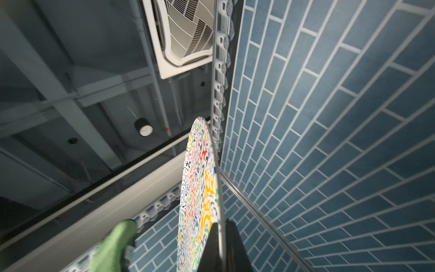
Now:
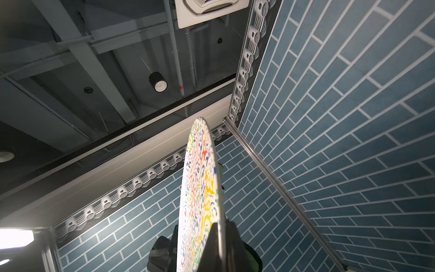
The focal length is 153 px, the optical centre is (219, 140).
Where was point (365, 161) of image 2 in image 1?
[336, 196]
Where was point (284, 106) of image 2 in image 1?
[255, 146]
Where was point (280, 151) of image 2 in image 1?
[261, 189]
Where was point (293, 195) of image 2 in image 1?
[283, 233]
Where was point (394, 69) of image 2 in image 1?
[332, 114]
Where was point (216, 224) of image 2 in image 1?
on the gripper
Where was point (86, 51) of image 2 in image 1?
[71, 106]
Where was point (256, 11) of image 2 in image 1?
[216, 69]
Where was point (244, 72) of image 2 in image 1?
[216, 117]
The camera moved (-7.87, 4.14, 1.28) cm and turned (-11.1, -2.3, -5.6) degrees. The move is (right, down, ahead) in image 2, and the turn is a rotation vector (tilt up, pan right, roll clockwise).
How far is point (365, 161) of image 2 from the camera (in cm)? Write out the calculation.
In image 1: (336, 196)
Lens distortion: small
Corrected for the turn = (336, 196) rotated by (11.1, 2.3, 5.6) degrees = (334, 176)
Shift in x = 334 - 365 = -31 px
Pixels from centre = 334 - 219 = 115 px
Depth = (focal length × move right - pixels from centre × move ahead) / shift = (153 × (-7.87) - 115 × 1.28) / (-31) = (-1204.11 - 147.2) / (-31) = -1351.31 / (-31) = 43.6 cm
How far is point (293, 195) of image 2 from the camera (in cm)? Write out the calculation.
In image 1: (283, 233)
Lens distortion: small, but non-square pixels can throw off triangulation
Estimated depth ≈ 79.6 cm
